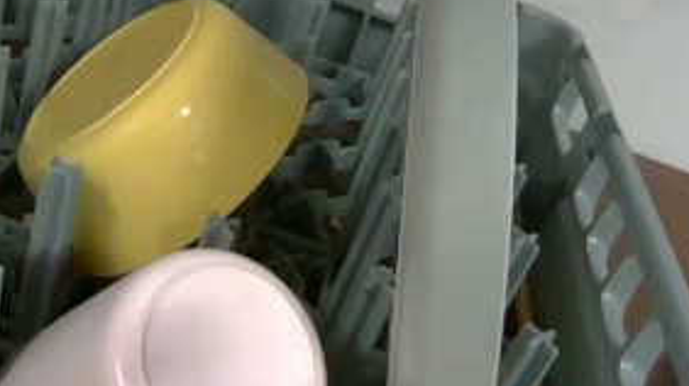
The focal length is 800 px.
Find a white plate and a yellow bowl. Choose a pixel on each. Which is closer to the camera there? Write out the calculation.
White plate: pixel (450, 267), depth ≈ 17.2 cm
Yellow bowl: pixel (174, 108), depth ≈ 26.6 cm
Depths: 17.2 < 26.6
Closer to the camera: white plate
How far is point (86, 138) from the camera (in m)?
0.264
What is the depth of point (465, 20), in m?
0.190
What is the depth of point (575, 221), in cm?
38.2
